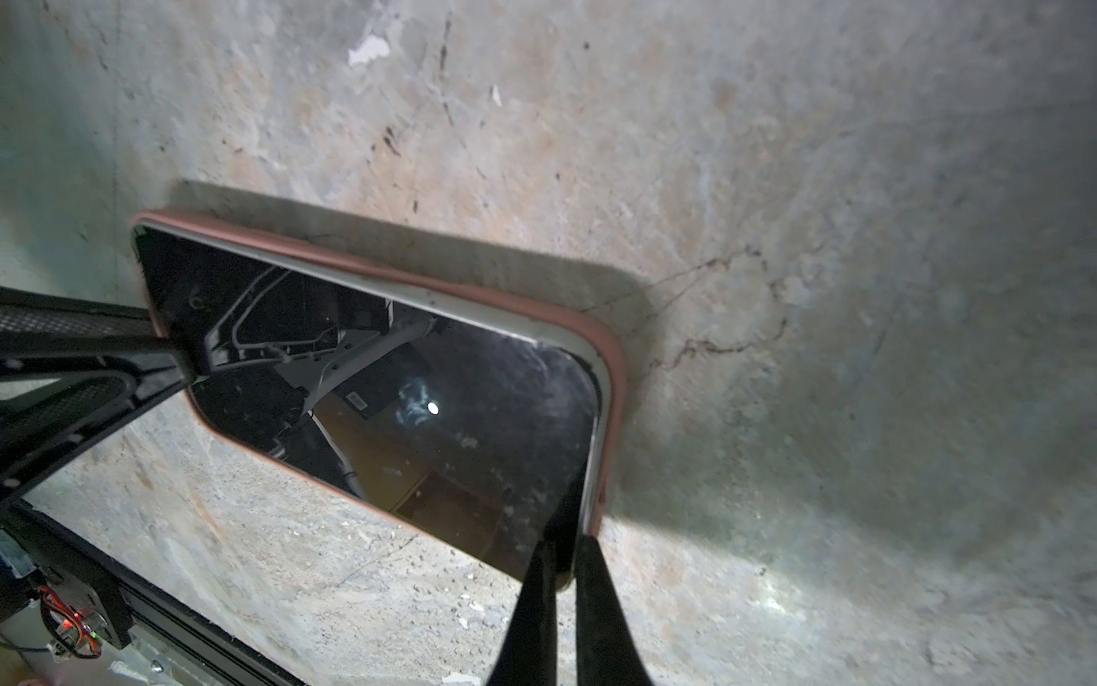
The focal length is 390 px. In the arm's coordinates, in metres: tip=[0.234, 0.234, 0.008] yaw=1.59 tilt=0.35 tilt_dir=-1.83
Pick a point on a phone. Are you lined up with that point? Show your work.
Phone: pixel (440, 396)
Where the gripper would land: (564, 546)
Gap right in the picture ~ -0.033 m
Gap up in the picture ~ 0.034 m
Picture right, in the arm's axes = (cos(yaw), sin(yaw)) = (cos(1.59), sin(1.59)) = (-0.019, 1.000)
Picture up, in the arm's axes = (-sin(yaw), cos(yaw)) = (-1.000, -0.019)
Move = gap right * picture right + gap up * picture up = -0.033 * (-0.019, 1.000) + 0.034 * (-1.000, -0.019) = (-0.033, -0.034) m
Goal = tip + move = (0.234, 0.234) + (-0.033, -0.034) = (0.201, 0.200) m
Length of the move = sqrt((-0.033)**2 + (-0.034)**2) = 0.047 m
Lined up (within 0.02 m)? 0.047 >= 0.02, so no
